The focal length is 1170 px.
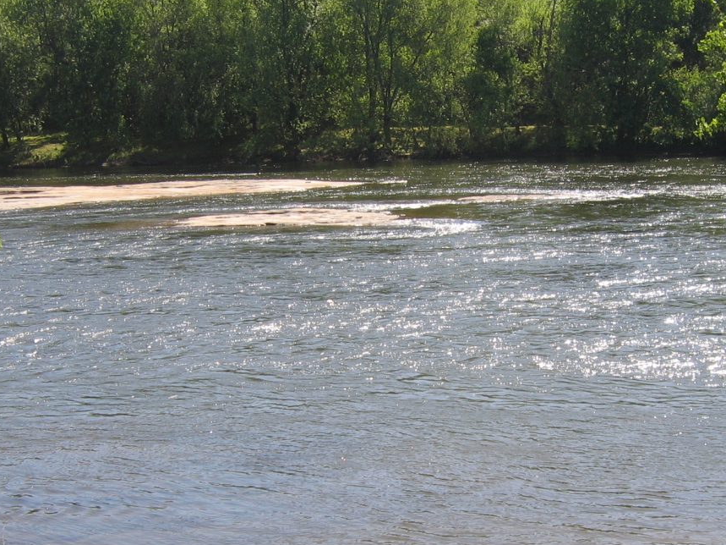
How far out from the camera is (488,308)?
80.4ft

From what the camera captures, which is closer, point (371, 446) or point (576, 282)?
point (371, 446)

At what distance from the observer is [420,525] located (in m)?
12.6

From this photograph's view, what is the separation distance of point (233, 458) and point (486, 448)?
335cm

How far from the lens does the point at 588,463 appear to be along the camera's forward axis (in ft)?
47.6

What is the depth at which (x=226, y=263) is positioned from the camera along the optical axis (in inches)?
1257

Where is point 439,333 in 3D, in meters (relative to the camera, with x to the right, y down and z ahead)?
(1.46, 1.17, 22.27)

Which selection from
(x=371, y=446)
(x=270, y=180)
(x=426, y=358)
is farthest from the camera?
(x=270, y=180)

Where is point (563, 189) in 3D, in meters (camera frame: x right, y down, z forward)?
(8.47, -3.51, 49.24)

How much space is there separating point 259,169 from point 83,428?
5377 cm

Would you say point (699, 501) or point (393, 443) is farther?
point (393, 443)

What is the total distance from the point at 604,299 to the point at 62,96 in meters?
63.7

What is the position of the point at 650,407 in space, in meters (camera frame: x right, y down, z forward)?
(4.20, 1.97, 16.85)

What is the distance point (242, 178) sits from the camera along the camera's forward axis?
62.1 m

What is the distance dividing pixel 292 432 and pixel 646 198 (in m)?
29.8

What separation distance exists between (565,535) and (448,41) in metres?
64.5

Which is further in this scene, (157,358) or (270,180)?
(270,180)

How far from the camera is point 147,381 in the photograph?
19.8 meters

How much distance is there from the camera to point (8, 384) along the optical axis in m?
19.7

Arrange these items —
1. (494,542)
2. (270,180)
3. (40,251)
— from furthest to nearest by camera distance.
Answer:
(270,180) → (40,251) → (494,542)

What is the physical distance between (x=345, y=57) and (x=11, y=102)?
22622 millimetres

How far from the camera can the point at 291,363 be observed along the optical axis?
20586 mm

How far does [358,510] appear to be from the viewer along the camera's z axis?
43.2 feet
